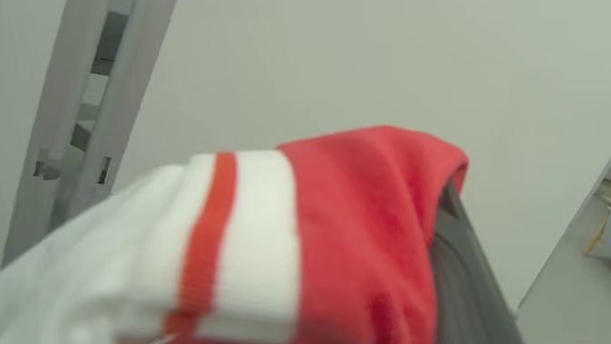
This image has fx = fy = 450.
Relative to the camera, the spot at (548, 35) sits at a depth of 61.2 centimetres.
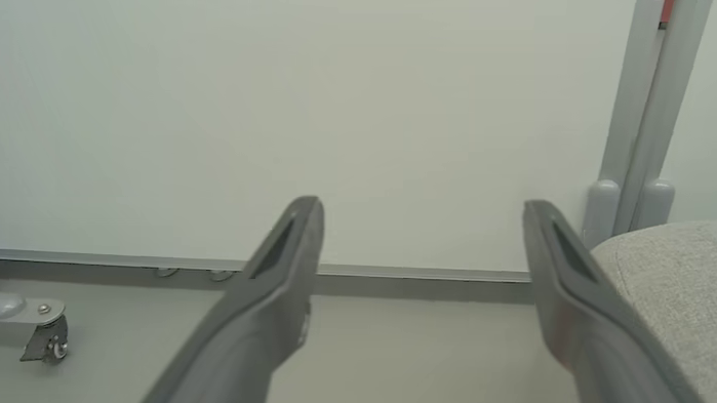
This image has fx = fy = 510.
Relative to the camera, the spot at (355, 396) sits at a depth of 67.5 centimetres.
